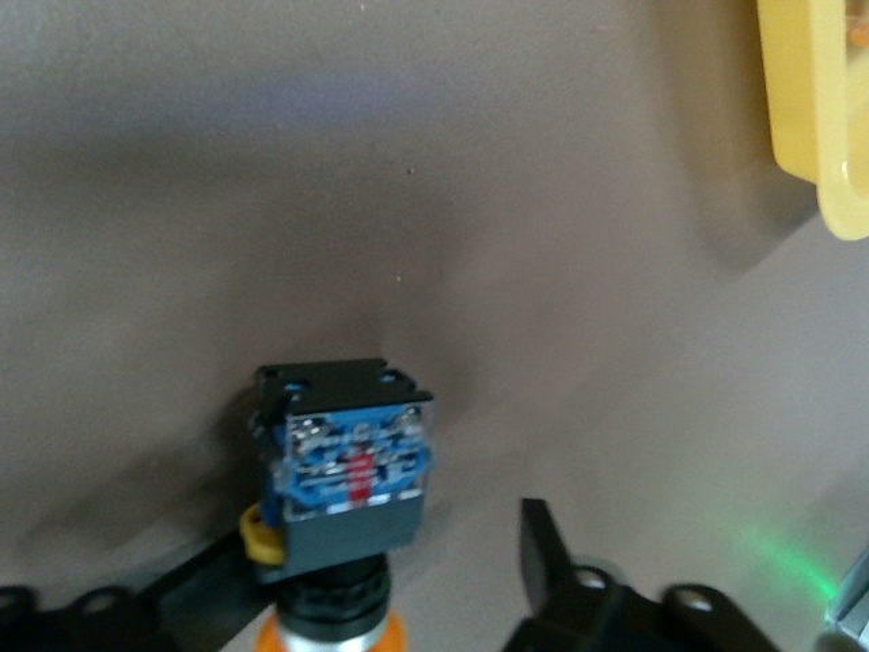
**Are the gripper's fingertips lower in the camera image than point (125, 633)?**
No.

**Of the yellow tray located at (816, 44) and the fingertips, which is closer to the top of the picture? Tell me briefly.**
The yellow tray located at (816, 44) is closer to the top edge than the fingertips.

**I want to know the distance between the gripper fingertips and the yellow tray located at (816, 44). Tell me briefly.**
181 mm.

